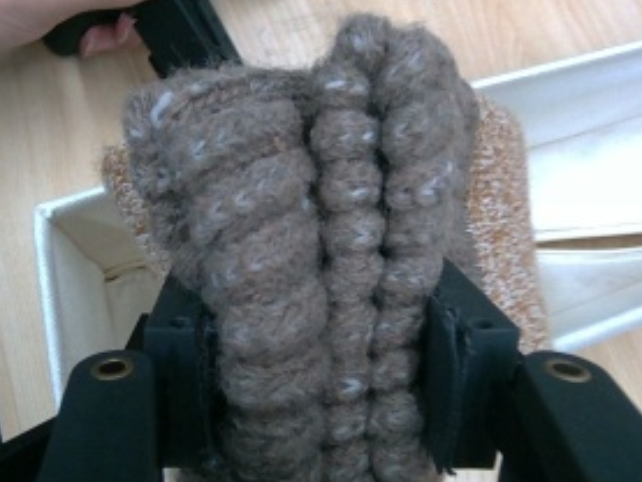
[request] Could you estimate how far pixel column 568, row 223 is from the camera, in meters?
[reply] 0.308 meters
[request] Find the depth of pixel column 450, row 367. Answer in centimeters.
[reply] 7.7 centimeters
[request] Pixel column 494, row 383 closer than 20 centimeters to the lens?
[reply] yep
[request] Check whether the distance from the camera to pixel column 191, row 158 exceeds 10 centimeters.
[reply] nope
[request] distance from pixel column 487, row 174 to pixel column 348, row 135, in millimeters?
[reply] 50 millimeters
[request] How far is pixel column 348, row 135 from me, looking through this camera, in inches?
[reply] 3.2 inches
